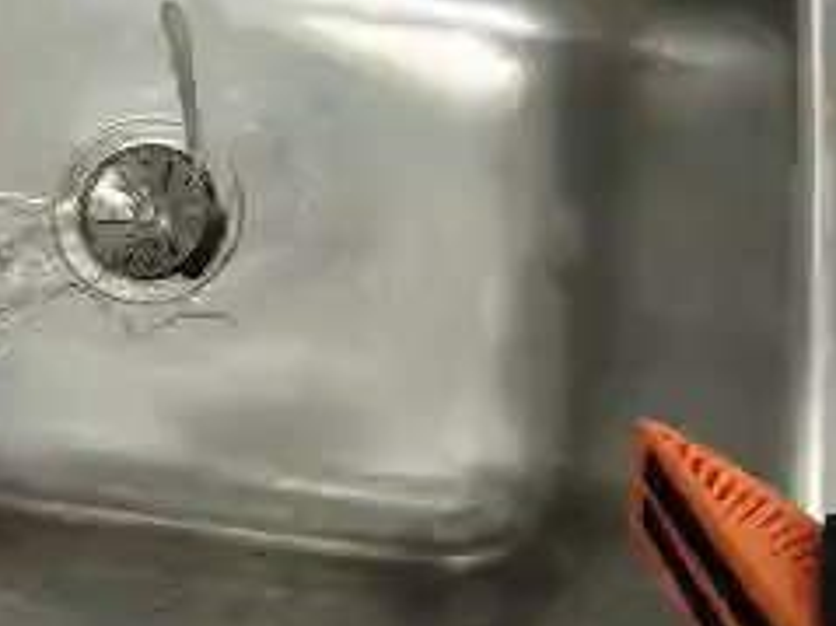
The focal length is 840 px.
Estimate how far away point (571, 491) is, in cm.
44.0
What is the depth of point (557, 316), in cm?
47.6
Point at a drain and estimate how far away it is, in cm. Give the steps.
Location: (145, 218)
Edges: (57, 211), (236, 211)
Apparent size = 236 - 57 = 179 px
True size: about 10.8 cm
Depth = focal length * true size / apparent size = 840 * 10.8 / 179 = 50.7 cm
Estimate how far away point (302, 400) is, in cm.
48.7
